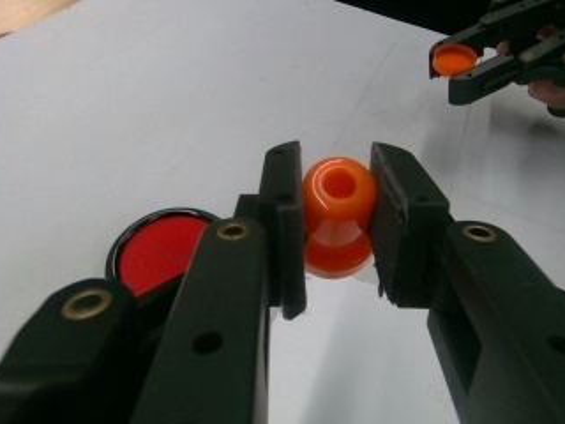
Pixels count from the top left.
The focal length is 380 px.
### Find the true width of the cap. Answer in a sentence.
To fit around the cap, the fingers should spread 2.7 centimeters.

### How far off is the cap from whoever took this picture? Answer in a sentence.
Relative to the camera, the cap sits at a depth of 24.9 centimeters.

